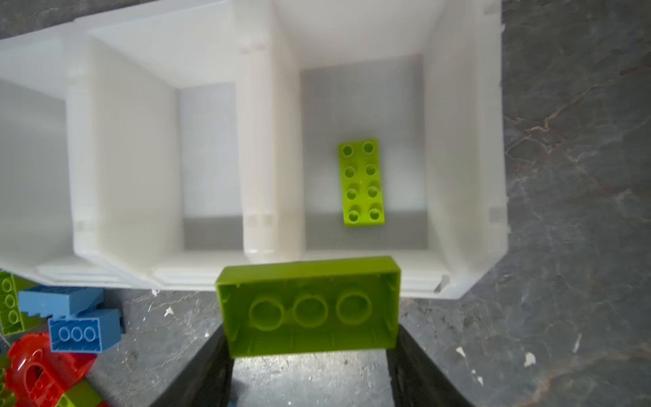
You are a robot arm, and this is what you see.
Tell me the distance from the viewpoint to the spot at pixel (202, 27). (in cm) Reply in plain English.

In camera coordinates, the spot at pixel (202, 27) has a depth of 14.4 centimeters.

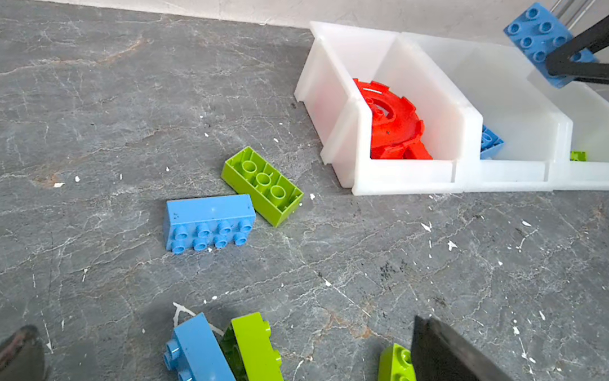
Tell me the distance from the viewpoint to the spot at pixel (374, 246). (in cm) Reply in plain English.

In camera coordinates, the spot at pixel (374, 246) has a depth of 35.1 centimeters.

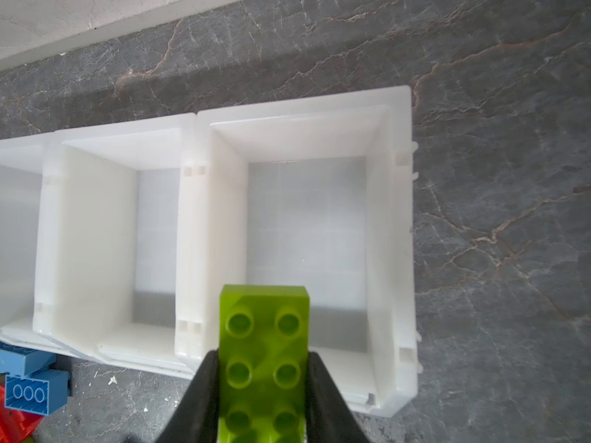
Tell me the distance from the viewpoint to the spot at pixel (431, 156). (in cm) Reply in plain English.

In camera coordinates, the spot at pixel (431, 156) has a depth of 20.5 centimeters.

